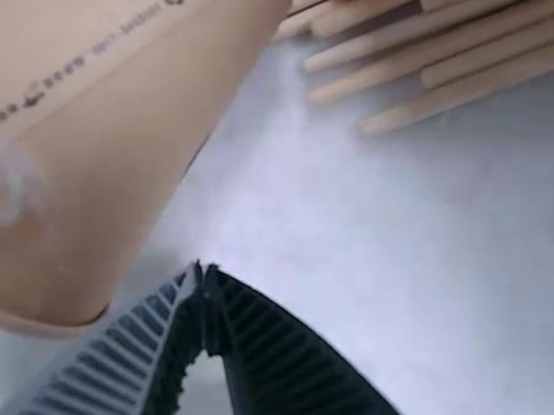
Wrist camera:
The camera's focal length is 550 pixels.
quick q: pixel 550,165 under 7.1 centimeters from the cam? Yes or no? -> No.
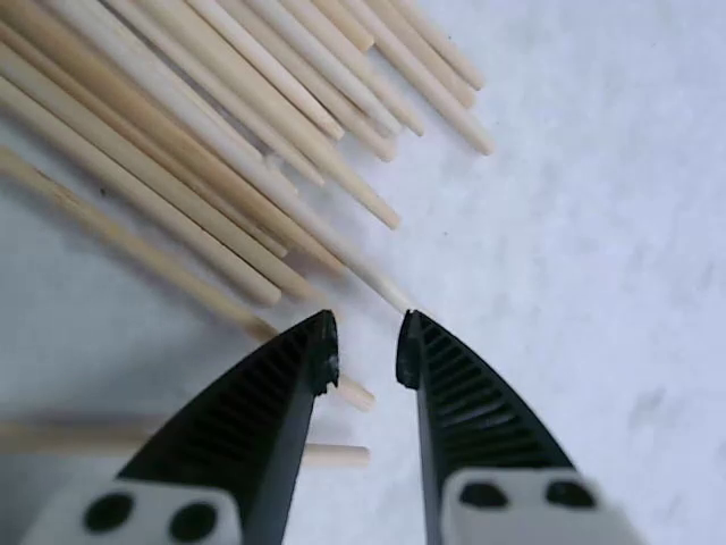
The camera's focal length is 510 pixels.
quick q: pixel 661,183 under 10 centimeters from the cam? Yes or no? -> No.
